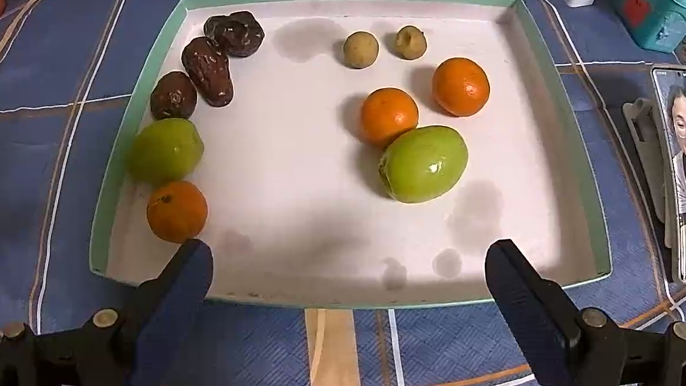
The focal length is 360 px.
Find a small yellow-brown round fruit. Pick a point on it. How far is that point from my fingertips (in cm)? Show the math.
Where the fingertips would meet: at (349, 242), depth ≈ 12.9 cm
Small yellow-brown round fruit: at (359, 48), depth ≈ 24.1 cm
Forward = object depth - fingertip depth = 24.1 - 12.9 = 11.2 cm
Right of the fingertips ≈ 0.8 cm
Down from the fingertips ≈ -10.1 cm
Straight-line distance = sqrt(forward^2 + right^2 + down^2) = sqrt(11.2^2 + 0.8^2 + (-10.1)^2) = 15.1 cm
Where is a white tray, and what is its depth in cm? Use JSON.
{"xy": [304, 226], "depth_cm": 19.7}
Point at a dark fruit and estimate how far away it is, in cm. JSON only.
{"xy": [173, 97], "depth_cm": 21.3}
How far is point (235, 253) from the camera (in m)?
0.189
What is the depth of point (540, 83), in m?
0.237
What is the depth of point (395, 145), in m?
0.188
